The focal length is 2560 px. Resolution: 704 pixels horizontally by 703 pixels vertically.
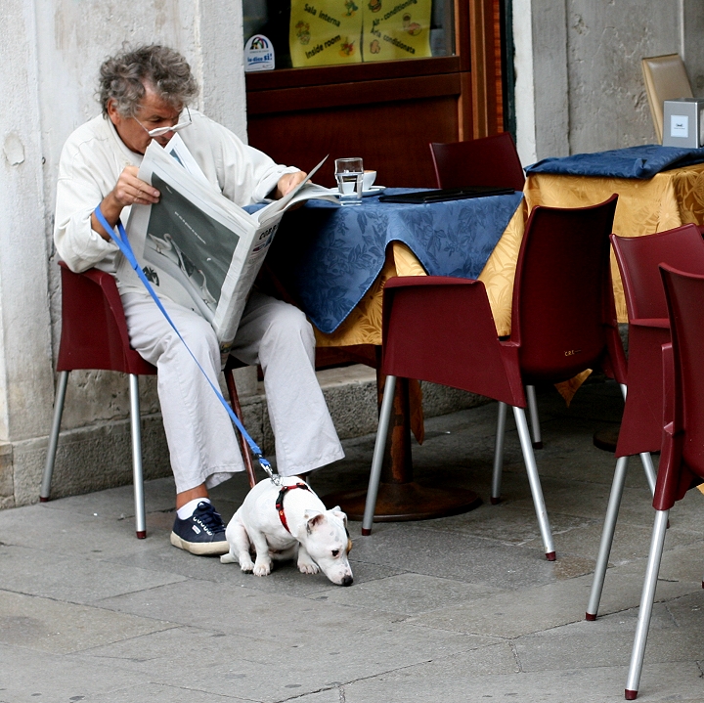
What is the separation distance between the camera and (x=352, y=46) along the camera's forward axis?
11.9 meters

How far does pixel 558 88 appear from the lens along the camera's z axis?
13033mm

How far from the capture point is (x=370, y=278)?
325 inches

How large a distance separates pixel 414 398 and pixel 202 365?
1.09 metres

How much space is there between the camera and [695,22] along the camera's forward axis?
14.4 m

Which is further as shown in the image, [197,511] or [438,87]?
[438,87]

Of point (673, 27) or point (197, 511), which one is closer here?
point (197, 511)

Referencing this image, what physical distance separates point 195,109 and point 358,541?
2575 mm

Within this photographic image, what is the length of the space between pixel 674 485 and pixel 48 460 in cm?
420

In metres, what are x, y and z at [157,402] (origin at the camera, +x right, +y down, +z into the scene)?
(-0.78, 0.20, 10.27)

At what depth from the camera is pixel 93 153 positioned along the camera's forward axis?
877 cm

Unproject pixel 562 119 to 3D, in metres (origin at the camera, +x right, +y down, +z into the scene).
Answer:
(1.08, -1.19, 13.11)

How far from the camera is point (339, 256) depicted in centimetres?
841

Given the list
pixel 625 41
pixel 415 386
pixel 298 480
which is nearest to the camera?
pixel 298 480

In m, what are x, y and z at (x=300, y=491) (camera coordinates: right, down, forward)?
(-0.15, 0.40, 7.36)

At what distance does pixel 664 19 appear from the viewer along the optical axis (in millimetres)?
14077

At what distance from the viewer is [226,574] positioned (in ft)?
25.7

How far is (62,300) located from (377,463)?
1612 mm

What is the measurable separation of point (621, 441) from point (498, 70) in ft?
22.5

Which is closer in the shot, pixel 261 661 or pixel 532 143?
pixel 261 661

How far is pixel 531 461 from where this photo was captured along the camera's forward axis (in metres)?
7.74

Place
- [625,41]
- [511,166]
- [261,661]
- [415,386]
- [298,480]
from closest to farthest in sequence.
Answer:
1. [261,661]
2. [298,480]
3. [415,386]
4. [511,166]
5. [625,41]

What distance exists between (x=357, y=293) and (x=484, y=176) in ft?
9.26
